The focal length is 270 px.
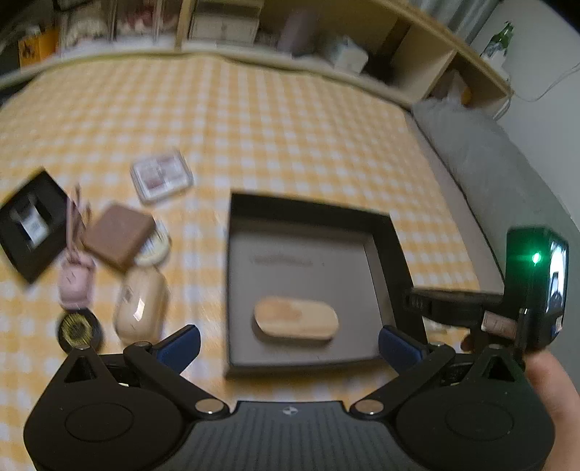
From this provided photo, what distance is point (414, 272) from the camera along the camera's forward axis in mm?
383

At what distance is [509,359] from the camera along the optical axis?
0.228 ft

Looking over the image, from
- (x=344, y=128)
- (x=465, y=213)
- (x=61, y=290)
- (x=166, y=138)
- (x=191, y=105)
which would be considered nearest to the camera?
(x=61, y=290)

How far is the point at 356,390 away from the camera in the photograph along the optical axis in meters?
0.267

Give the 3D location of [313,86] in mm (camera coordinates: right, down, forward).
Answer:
(56, -412, 525)

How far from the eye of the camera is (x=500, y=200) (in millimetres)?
474

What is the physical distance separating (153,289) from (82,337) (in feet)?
0.286

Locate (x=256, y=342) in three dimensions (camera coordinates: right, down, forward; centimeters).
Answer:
(-3.4, 7.9, 26.5)

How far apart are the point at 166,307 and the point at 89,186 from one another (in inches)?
7.88

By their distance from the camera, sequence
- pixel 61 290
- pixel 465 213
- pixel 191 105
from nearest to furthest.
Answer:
pixel 61 290
pixel 191 105
pixel 465 213

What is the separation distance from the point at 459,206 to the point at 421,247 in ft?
0.805

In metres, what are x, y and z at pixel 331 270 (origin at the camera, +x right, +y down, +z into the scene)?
(0.052, 0.007, 0.337)

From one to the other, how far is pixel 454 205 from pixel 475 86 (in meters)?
0.699

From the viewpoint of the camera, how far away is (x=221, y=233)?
0.316 metres

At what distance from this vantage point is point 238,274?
29.5 centimetres

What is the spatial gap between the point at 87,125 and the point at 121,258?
0.909 feet

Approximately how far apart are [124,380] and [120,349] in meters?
0.168

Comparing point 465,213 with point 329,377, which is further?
point 465,213

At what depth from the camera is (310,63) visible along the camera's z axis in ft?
1.849

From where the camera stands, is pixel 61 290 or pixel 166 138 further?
pixel 166 138

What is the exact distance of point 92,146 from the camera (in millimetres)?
292

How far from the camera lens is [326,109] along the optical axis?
0.500 m

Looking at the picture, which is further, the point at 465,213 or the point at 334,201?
the point at 465,213
